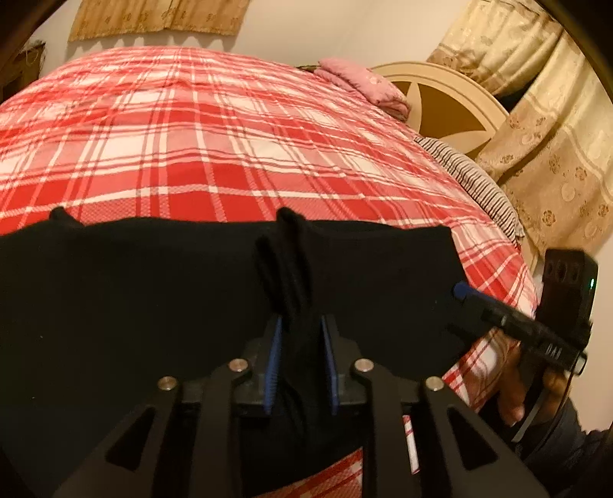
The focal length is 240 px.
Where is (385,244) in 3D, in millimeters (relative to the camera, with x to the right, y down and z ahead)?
(70, -14, 179)

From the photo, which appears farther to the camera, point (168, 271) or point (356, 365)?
point (168, 271)

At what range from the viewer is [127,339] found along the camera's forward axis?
0.08 m

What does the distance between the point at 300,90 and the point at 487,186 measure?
0.82m

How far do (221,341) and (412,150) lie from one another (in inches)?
32.27

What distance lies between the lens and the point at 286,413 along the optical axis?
9.7 cm

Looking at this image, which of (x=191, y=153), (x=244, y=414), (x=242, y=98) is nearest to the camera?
(x=244, y=414)

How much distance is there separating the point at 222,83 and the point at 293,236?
1.495 feet

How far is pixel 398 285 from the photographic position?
0.17 m

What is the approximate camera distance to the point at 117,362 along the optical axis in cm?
7.5

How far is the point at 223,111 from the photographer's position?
27.3 cm

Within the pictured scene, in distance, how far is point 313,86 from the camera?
2.386 ft

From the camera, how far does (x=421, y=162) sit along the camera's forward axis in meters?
0.61

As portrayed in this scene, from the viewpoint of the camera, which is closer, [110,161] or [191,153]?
[110,161]

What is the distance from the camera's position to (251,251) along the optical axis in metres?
0.13

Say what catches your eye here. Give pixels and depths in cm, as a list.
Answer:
- black knit pants [134, 306]: 9.1 cm
- red-and-white plaid bedspread [238, 153]: 21.9 cm

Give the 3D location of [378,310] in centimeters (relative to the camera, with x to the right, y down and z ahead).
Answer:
(5.4, 3.3, 15.2)

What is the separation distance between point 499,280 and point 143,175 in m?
0.48
